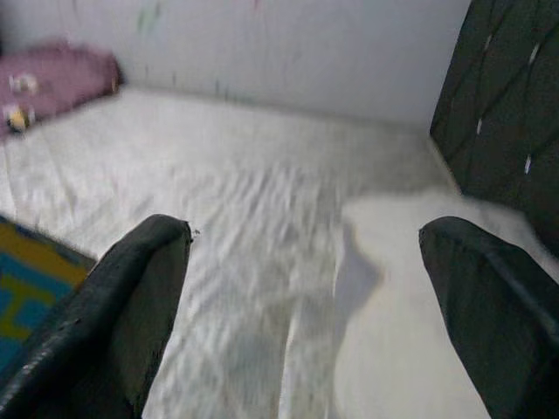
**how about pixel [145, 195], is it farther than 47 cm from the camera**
yep

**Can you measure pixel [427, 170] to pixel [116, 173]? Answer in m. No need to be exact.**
Roughly 0.82 m.

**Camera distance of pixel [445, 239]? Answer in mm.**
The camera is 90 mm from pixel [445, 239].

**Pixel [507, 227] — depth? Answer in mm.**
It's about 493 mm away.

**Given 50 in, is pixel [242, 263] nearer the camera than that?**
yep

